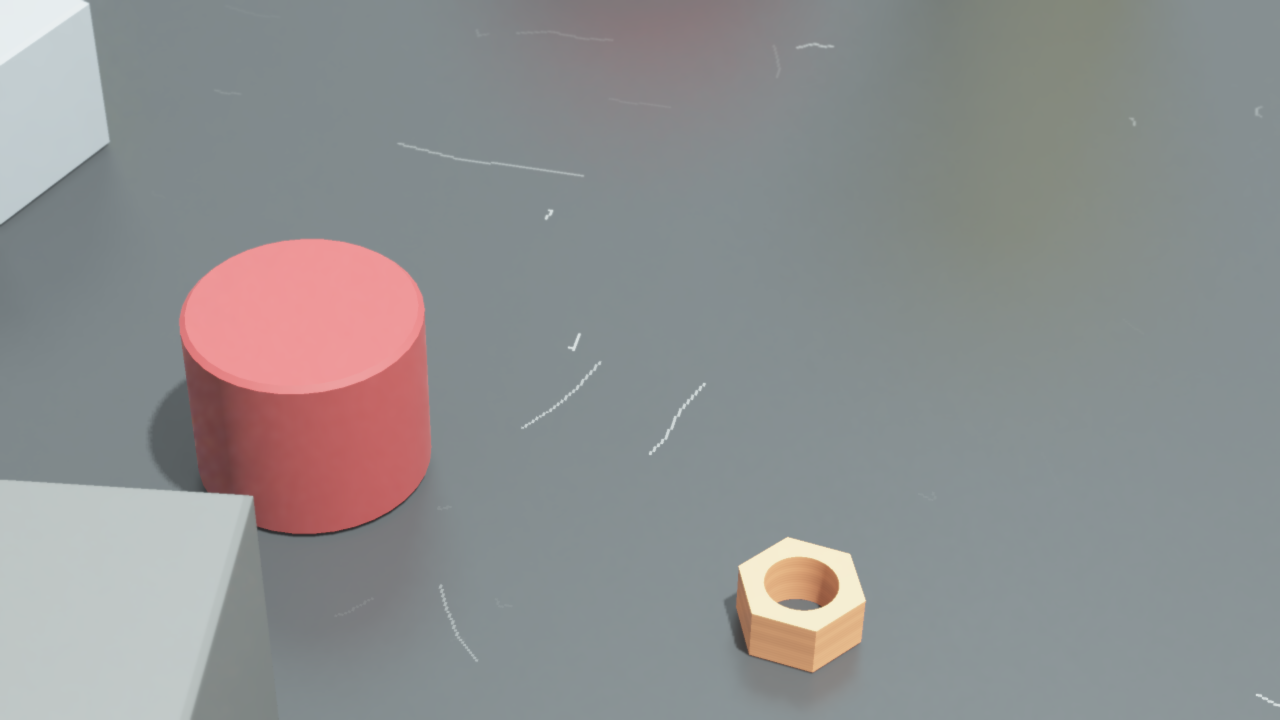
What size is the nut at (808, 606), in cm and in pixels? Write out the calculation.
Physical size ≈ 1.8 cm
Endpoints: (737, 588), (862, 621)
Size in the image = √((862 − 737)² + (621 − 588)²) = 129 px
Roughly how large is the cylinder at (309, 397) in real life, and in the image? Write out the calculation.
Physical size ≈ 4.4 cm
Endpoints: (293, 240), (324, 531)
Size in the image = √((324 − 293)² + (531 − 240)²) = 293 px
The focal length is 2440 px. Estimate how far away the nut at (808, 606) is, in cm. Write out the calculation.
Distance from the camera = focal length × physical size / size in the image = 2440 × 1.8 / 129 = 34.0 cm
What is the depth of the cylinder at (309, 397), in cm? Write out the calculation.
Distance from the camera = focal length × physical size / size in the image = 2440 × 4.4 / 293 = 36.6 cm
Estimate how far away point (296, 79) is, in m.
0.448
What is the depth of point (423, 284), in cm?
40.3
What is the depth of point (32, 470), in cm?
36.7
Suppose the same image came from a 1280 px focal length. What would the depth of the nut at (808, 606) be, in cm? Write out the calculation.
Distance from the camera = focal length × physical size / size in the image = 1280 × 1.8 / 129 = 17.9 cm
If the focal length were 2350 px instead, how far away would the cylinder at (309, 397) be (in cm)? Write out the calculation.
Distance from the camera = focal length × physical size / size in the image = 2350 × 4.4 / 293 = 35.3 cm
